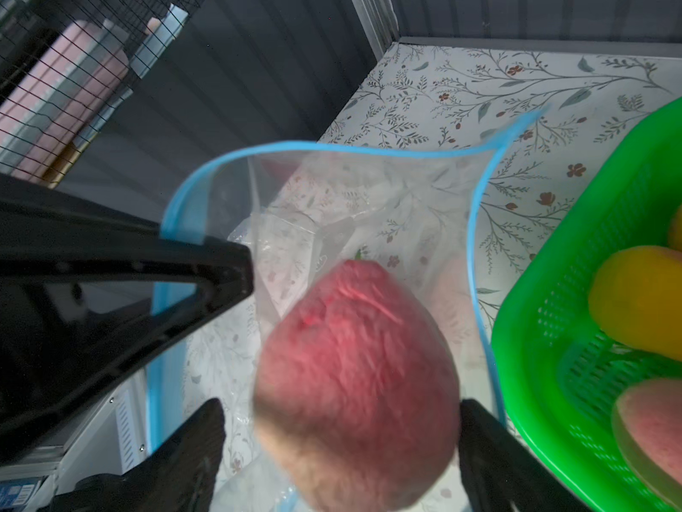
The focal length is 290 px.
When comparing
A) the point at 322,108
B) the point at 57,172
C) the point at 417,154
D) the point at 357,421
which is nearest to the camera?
the point at 357,421

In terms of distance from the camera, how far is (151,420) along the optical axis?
99mm

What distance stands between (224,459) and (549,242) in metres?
0.436

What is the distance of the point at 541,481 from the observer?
0.202 ft

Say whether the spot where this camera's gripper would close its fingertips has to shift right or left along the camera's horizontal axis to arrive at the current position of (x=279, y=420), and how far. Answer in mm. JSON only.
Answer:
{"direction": "left", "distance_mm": 20}

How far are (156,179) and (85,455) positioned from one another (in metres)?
0.499

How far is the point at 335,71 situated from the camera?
571 mm

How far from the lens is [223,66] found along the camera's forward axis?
45.3 cm

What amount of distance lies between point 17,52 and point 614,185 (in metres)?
0.479

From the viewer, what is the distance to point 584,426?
216 millimetres

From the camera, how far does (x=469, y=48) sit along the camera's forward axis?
442mm

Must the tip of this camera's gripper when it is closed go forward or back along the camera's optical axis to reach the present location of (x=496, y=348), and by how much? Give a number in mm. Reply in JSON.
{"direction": "forward", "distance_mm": 96}

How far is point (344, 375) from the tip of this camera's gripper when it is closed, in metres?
0.020

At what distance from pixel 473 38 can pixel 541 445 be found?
538mm

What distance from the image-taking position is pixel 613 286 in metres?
0.195

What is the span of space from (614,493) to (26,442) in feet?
0.777

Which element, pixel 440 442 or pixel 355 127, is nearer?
pixel 440 442

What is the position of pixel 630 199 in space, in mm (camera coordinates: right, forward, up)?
(206, 201, 37)

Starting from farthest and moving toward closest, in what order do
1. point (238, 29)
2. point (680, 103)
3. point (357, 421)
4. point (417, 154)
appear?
point (238, 29) → point (417, 154) → point (680, 103) → point (357, 421)

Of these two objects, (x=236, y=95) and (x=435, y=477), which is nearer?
(x=435, y=477)

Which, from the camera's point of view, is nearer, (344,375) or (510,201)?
(344,375)

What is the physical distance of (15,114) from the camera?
24.2 cm

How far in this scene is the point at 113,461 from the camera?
494 millimetres

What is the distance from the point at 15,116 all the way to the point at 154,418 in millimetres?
301

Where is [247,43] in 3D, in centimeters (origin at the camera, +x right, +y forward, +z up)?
(-15.0, 46.0, 32.0)

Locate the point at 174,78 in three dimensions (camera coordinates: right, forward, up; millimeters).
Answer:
(-245, 422, 245)

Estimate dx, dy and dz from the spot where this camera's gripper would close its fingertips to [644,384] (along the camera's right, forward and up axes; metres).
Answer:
(0.195, 0.088, -0.028)
